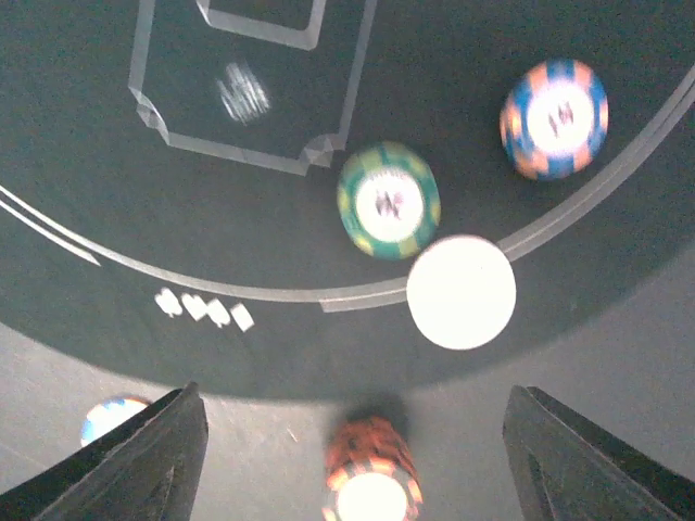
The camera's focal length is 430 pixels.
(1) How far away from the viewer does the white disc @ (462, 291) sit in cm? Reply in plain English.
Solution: In this image, the depth of the white disc @ (462, 291) is roughly 18.7 centimetres.
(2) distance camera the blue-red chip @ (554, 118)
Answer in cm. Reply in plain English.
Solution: The z-distance from the camera to the blue-red chip @ (554, 118) is 17.0 centimetres.
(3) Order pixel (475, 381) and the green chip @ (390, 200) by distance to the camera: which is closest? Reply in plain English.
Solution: Of pixel (475, 381) and the green chip @ (390, 200), the camera is closer to the green chip @ (390, 200).
